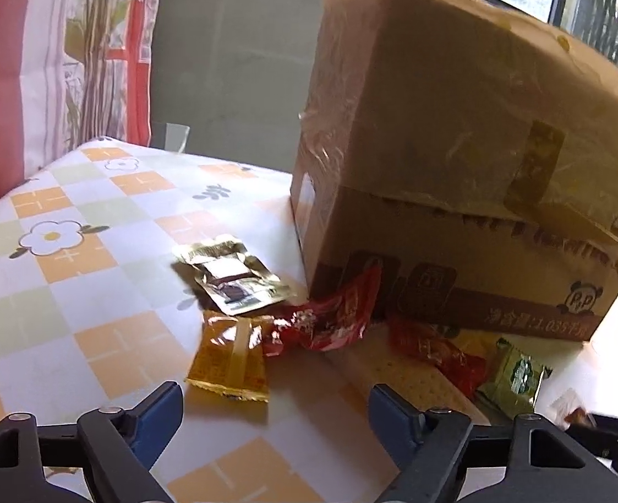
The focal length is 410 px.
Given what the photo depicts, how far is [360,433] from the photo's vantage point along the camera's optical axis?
20.4 cm

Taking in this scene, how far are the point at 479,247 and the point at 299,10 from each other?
1.28m

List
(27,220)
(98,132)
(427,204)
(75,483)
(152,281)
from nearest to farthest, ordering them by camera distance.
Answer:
(75,483)
(427,204)
(152,281)
(27,220)
(98,132)

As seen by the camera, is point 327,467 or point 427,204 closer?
point 327,467

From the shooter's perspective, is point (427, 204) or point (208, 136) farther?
point (208, 136)

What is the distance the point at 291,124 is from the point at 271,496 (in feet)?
4.63

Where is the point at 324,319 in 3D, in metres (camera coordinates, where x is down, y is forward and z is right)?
(0.042, 0.253, 0.010)

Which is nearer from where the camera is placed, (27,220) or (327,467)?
(327,467)

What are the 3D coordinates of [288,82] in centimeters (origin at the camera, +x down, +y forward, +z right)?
(-59.9, 137.1, -6.4)

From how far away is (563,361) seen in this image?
0.996 ft

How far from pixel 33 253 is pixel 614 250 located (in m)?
0.46

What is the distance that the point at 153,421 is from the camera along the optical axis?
0.11 meters

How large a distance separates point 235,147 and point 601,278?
1.35 m

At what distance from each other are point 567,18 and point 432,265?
1.92 meters

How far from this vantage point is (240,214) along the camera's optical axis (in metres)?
0.39

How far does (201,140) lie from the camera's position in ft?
4.74

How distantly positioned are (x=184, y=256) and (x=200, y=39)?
1.24 meters

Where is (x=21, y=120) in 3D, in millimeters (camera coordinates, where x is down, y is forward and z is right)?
(-163, 375, -326)

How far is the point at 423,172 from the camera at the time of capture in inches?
9.24

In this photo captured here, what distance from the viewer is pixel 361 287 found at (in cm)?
24.9

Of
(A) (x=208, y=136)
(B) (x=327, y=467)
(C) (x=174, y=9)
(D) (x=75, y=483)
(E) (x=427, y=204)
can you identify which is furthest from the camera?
(A) (x=208, y=136)

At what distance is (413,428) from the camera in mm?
101

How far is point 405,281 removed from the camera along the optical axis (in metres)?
0.28
